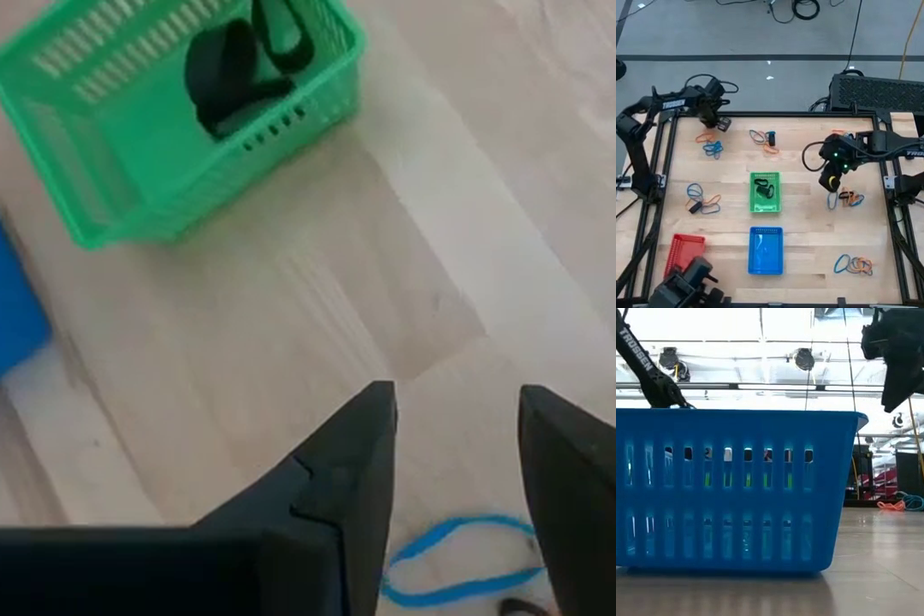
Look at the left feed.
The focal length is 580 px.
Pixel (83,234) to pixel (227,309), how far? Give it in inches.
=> 2.9
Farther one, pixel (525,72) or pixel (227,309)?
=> pixel (227,309)
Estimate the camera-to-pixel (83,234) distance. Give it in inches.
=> 10.6
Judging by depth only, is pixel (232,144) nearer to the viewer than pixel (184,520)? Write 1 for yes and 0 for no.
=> 1
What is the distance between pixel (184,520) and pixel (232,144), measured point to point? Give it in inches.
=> 7.3
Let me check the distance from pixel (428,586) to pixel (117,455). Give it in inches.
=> 6.7
